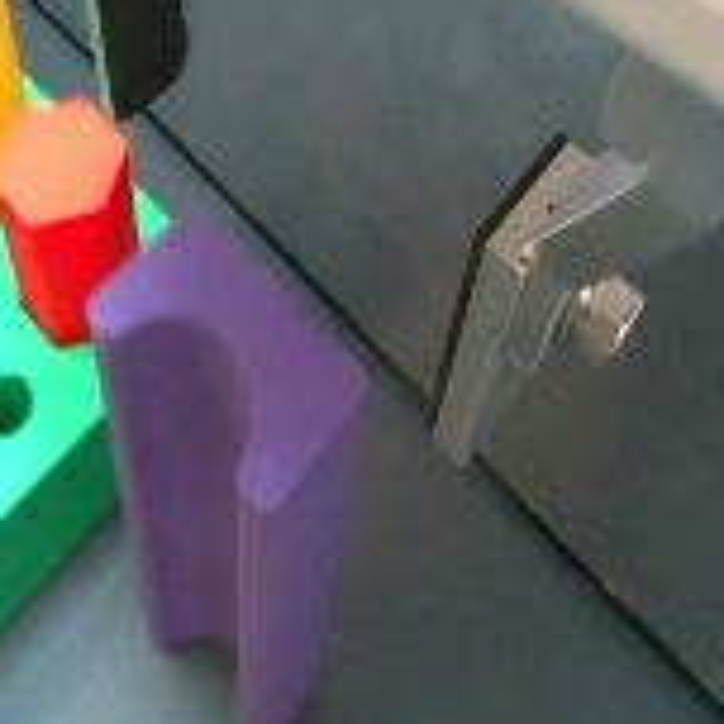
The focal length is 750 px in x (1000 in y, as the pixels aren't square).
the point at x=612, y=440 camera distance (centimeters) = 31.0
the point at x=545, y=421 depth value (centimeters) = 32.1
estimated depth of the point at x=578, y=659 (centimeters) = 30.5
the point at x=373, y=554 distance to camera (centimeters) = 31.2
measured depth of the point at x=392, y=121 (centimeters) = 34.6
